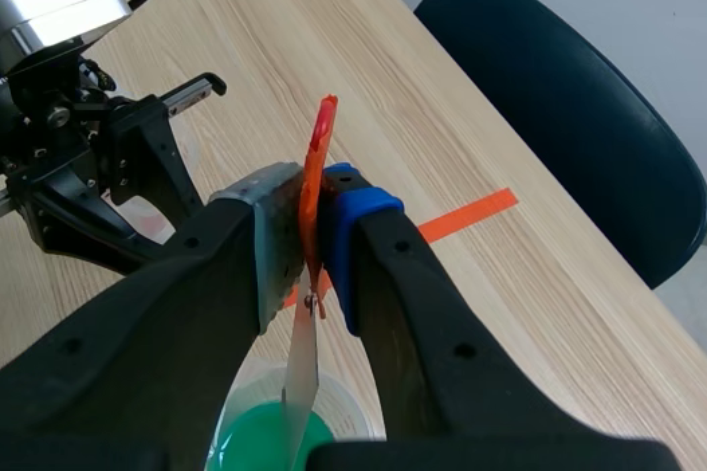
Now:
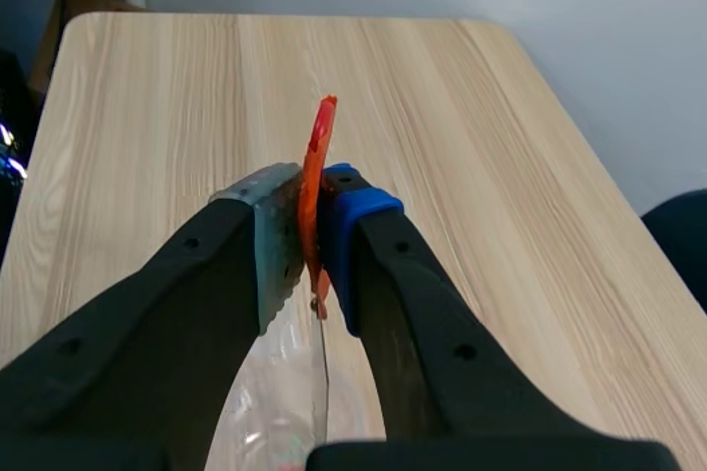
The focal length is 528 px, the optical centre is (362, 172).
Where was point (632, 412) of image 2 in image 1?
[408, 140]
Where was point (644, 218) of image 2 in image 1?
[414, 14]
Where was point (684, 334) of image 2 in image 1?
[445, 88]
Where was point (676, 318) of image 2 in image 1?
[439, 78]
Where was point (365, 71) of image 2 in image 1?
out of view
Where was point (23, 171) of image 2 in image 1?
out of view
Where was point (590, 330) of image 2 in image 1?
[375, 93]
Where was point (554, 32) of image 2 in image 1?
out of view
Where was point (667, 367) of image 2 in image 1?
[432, 109]
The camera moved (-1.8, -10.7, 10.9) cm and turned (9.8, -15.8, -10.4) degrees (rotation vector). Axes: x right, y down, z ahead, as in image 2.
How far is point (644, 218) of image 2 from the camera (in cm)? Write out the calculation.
Same point in image 1: (414, 14)
Lens distortion: small
Without the rotation = (414, 14) rotated by (-9.8, 15.8, 10.4) degrees = (585, 126)
Disparity in y = 126 - 218 = -92 px
Pixels from centre = 126 - 172 = -46 px
Depth = (focal length * move down - pixels from centre * move ahead) / disparity = (528 * (-10.7) - (-46) * 10.9) / (-92) = (-5649.6 - (-501.4)) / (-92) = -5148.2 / (-92) = 56.0 cm
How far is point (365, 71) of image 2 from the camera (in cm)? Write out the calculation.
Same point in image 1: out of view, so can't triangulate
Depth: about 64.9 cm
